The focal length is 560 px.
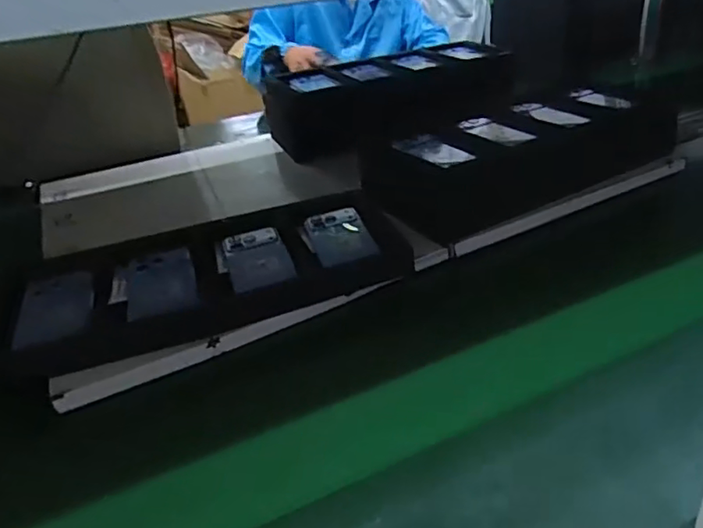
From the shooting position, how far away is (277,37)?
1657mm

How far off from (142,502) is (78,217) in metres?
0.623

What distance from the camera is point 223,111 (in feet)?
7.975

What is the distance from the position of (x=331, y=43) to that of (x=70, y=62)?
74.6cm

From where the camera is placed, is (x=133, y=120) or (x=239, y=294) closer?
(x=239, y=294)

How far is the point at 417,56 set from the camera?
1277 mm

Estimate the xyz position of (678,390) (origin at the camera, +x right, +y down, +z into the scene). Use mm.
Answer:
(292, 113, 463)

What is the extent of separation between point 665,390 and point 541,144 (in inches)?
18.53

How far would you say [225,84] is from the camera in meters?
2.379

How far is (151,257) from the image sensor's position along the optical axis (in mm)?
771

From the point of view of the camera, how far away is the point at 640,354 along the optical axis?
51.1 centimetres

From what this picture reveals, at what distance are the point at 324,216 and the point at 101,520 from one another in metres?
0.461

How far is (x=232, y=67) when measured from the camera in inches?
97.24

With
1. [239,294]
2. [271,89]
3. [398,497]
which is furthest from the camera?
[271,89]

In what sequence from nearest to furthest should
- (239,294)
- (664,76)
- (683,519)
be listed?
(683,519)
(239,294)
(664,76)

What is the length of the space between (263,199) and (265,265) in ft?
1.790

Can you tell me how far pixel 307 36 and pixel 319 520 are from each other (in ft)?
4.881

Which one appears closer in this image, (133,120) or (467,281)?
(467,281)

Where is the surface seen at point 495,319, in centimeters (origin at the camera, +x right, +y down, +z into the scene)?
(21.4, 8.2, 80.5)

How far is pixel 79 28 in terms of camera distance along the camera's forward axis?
0.279 meters

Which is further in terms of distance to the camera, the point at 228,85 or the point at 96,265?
the point at 228,85

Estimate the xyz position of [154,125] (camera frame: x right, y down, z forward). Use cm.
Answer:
(-42.6, -30.4, 131.9)

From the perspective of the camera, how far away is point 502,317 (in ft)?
2.640
